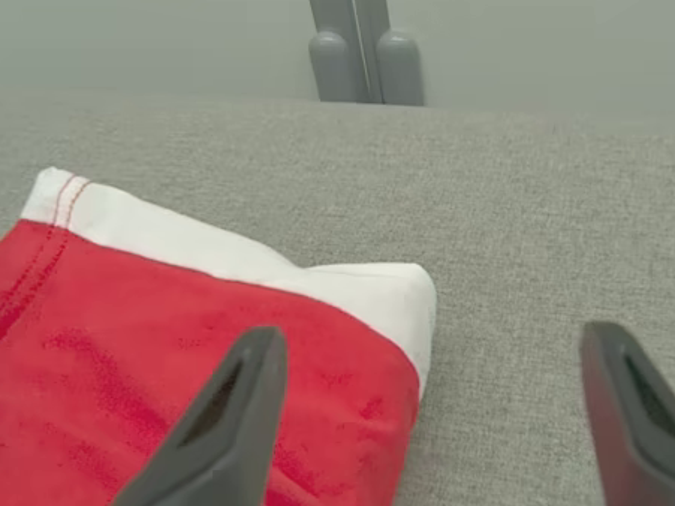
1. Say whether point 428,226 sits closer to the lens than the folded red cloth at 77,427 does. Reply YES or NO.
NO.
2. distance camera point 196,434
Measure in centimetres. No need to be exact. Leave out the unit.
9
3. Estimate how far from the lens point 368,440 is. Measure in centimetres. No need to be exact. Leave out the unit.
19
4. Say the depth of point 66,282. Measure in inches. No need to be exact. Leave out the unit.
9
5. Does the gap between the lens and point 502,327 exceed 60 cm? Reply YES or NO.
NO.
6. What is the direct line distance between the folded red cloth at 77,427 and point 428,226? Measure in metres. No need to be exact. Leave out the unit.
0.16
